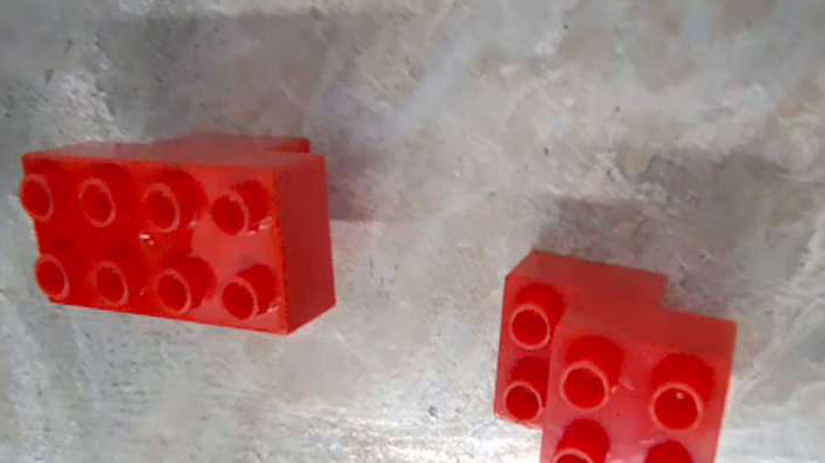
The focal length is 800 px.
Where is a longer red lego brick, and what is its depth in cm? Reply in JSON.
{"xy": [184, 228], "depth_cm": 16.1}
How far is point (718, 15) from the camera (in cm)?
15.7
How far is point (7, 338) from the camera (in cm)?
24.0
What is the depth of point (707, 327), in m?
0.148
